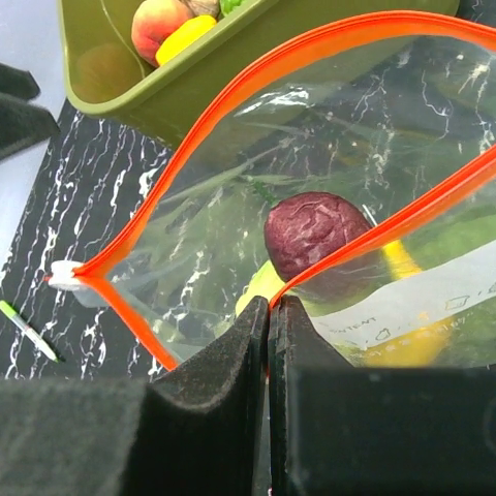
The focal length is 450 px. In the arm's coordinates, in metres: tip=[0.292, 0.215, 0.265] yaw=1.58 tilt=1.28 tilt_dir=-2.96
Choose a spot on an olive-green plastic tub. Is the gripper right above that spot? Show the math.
Olive-green plastic tub: pixel (154, 98)
Where the gripper would land: (436, 368)
Gap right in the picture: about -0.169 m
Gap up in the picture: about 0.215 m
Picture right, in the arm's axes = (cos(yaw), sin(yaw)) = (cos(1.58), sin(1.58)) = (-0.009, 1.000)
Picture up, in the arm's axes = (-sin(yaw), cos(yaw)) = (-1.000, -0.009)
Move = gap right * picture right + gap up * picture up = -0.169 * (-0.009, 1.000) + 0.215 * (-1.000, -0.009) = (-0.213, -0.171) m
Goal = tip + move = (0.292, 0.215) + (-0.213, -0.171) = (0.079, 0.044) m
Length of the move = sqrt((-0.213)^2 + (-0.171)^2) = 0.273 m
Lined up (within 0.02 m)? 0.273 >= 0.02, so no
